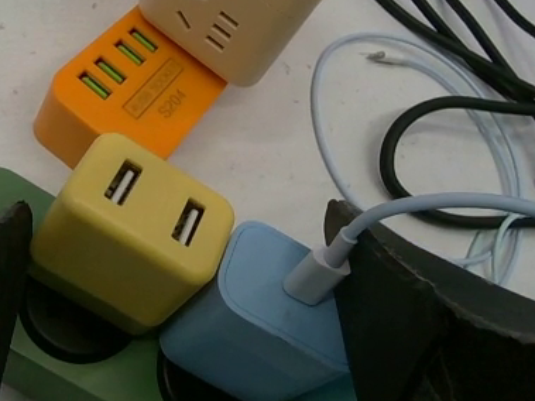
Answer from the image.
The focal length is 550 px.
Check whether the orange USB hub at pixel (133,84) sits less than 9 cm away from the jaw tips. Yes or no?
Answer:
yes
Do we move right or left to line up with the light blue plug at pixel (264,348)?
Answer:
right
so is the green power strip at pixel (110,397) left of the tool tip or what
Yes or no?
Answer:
yes
